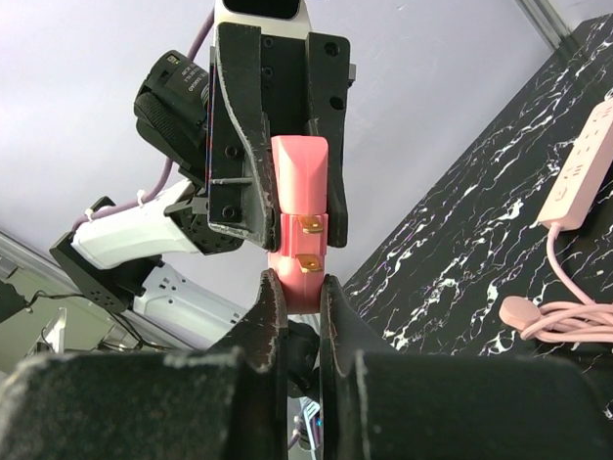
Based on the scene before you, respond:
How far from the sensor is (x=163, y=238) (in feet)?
1.248

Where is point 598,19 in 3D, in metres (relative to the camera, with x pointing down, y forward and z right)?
(-0.385, 0.691, 0.534)

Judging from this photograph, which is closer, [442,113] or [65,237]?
[65,237]

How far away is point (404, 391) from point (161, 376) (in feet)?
0.070

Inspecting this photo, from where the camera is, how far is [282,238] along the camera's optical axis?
0.422ft

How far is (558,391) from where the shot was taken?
3.1cm

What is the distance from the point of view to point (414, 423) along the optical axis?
0.103ft

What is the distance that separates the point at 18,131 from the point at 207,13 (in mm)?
397

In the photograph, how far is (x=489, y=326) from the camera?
0.458 m

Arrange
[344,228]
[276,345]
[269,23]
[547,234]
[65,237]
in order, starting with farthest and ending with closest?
[547,234], [65,237], [269,23], [344,228], [276,345]

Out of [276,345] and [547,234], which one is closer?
[276,345]

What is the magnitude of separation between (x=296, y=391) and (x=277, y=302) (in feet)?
1.551

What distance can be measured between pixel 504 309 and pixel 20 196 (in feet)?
2.693

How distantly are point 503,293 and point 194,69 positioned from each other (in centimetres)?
42.9

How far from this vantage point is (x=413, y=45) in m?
0.751

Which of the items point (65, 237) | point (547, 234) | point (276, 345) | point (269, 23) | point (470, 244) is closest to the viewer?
point (276, 345)

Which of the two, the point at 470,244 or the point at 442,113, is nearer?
the point at 470,244

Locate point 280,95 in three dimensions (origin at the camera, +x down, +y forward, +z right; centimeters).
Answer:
(-7.0, 19.9, -1.4)

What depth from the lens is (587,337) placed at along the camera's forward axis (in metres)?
0.334

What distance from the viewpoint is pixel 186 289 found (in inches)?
20.10

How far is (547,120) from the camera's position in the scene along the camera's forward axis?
2.037 ft

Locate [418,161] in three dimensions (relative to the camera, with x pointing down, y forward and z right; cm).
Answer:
(-14.6, 82.4, 24.2)

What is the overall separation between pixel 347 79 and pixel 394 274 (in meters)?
0.538
